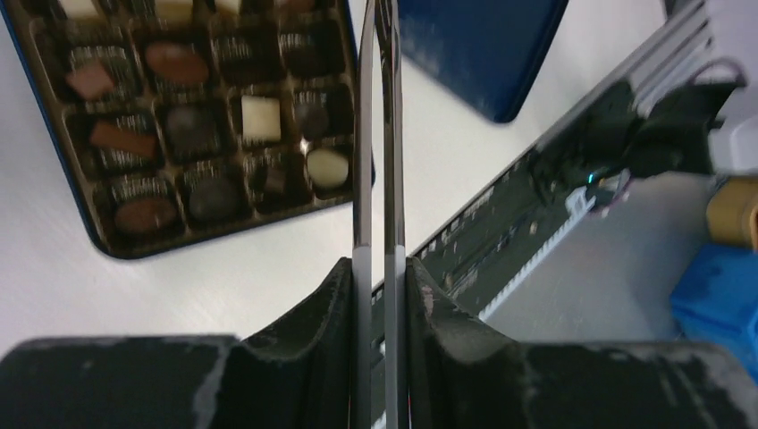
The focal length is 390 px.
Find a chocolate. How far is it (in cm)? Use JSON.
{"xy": [90, 80], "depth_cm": 21.8}
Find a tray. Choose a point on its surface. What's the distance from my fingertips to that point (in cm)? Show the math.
Where the fingertips would meet: pixel (380, 264), depth ≈ 14.9 cm
Tray: pixel (246, 44), depth ≈ 26.2 cm
Forward = object depth − fingertip depth = 26.2 − 14.9 = 11.3 cm
Right of the fingertips ≈ -9.3 cm
Down from the fingertips ≈ -13.6 cm
Distance = √(forward² + right² + down²) = √(11.3² + (-9.3)² + (-13.6)²) = 20.0 cm
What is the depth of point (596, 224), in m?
0.521
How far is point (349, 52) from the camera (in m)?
0.270
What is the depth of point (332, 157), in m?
0.298
